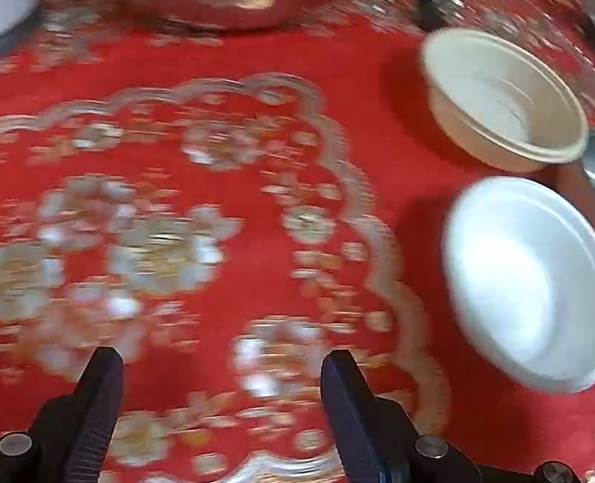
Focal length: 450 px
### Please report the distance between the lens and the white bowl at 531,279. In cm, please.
26.9 centimeters

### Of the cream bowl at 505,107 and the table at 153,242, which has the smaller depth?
the table

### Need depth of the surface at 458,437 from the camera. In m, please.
0.220 meters

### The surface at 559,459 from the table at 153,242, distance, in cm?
28.0 centimeters

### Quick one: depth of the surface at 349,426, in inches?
3.7 inches

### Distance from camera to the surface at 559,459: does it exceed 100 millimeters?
yes

